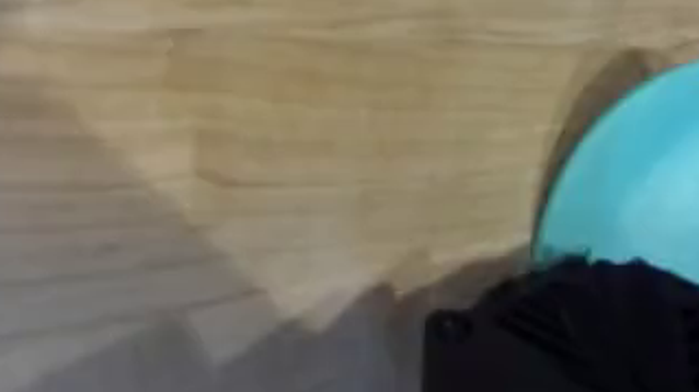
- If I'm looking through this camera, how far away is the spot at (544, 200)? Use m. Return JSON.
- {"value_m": 0.195}
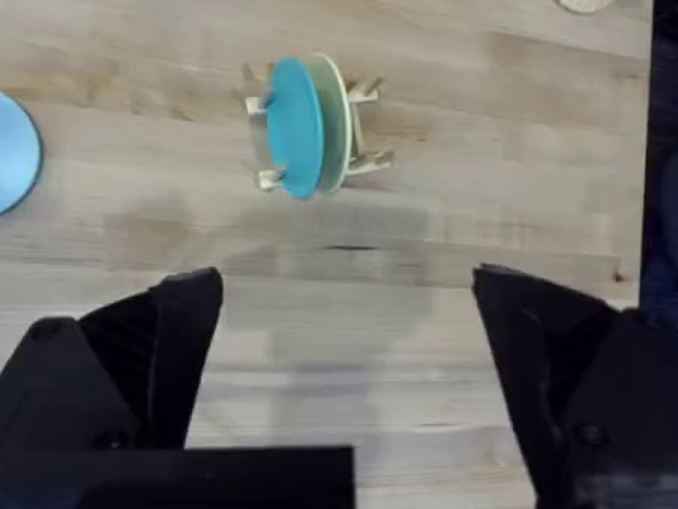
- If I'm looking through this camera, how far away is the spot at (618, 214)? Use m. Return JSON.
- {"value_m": 0.616}
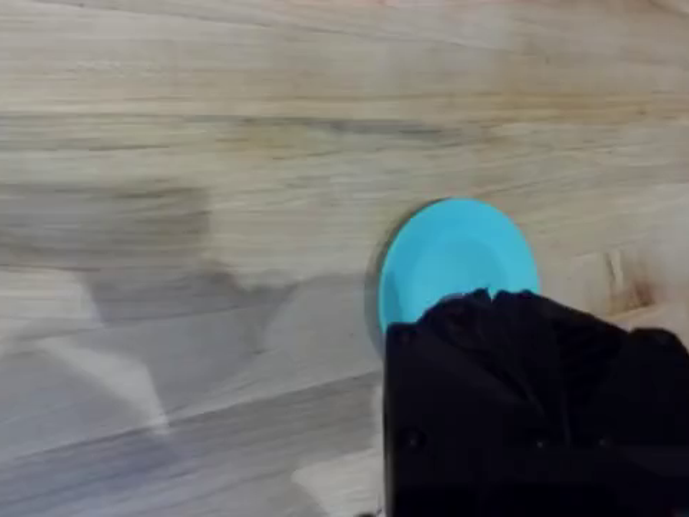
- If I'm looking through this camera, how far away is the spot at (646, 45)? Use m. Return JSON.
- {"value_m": 0.389}
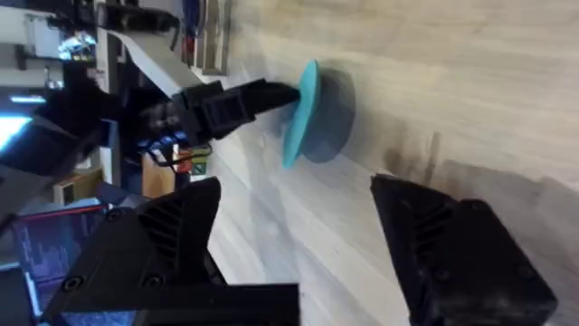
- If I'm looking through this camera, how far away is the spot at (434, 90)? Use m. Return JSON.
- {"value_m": 0.240}
